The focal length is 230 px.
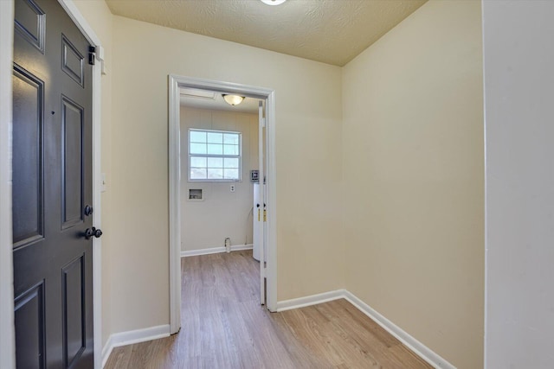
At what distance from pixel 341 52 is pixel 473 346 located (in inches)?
97.8

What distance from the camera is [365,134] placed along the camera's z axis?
2.22 metres

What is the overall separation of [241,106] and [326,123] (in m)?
1.93

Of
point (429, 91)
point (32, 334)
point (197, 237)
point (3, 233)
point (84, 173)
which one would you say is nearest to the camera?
point (3, 233)

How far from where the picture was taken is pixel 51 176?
1.03 meters

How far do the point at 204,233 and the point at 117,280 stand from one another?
7.33 ft

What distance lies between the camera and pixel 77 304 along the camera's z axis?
1260mm

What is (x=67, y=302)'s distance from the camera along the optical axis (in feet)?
3.78

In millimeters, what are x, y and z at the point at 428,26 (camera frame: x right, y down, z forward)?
(1067, -1113, 1619)

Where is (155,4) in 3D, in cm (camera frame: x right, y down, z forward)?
(-87, -129, 165)

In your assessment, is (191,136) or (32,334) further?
(191,136)

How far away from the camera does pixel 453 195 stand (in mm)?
1485

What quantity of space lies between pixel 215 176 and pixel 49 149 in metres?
3.12

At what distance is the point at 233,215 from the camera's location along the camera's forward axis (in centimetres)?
418

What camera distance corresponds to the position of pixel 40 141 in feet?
3.14

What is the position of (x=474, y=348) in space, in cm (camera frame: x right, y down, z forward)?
(116, 97, 135)

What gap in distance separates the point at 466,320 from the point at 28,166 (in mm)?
2346

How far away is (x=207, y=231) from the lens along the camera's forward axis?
4.01 meters

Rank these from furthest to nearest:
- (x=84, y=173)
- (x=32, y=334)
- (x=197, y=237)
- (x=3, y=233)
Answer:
(x=197, y=237), (x=84, y=173), (x=32, y=334), (x=3, y=233)

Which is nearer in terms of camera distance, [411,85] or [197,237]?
[411,85]

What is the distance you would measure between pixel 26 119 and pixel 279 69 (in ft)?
6.32

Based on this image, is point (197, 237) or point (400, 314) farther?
point (197, 237)

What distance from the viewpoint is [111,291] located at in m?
1.74
